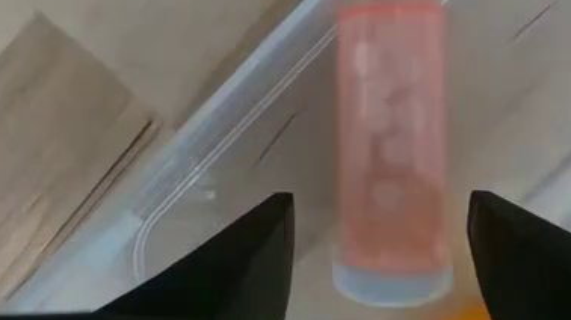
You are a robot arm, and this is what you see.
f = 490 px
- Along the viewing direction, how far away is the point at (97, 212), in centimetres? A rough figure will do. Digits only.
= 13
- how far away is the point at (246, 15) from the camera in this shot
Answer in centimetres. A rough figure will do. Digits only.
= 11
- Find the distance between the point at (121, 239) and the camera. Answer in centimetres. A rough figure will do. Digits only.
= 13
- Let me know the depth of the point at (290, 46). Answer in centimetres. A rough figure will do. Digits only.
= 12
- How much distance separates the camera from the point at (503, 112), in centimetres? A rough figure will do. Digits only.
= 12
